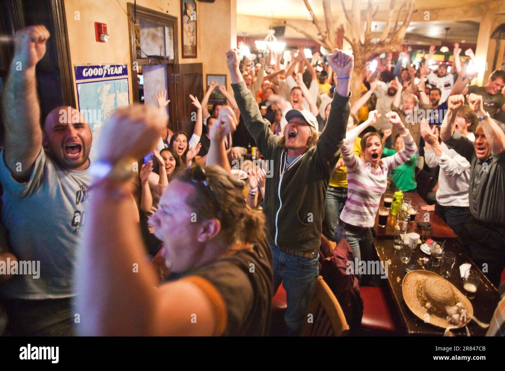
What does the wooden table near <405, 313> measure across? 72 centimeters
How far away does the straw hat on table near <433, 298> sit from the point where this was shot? 202 centimeters
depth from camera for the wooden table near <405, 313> 200 centimeters
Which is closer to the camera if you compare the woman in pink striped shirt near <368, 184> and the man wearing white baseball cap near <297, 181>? the man wearing white baseball cap
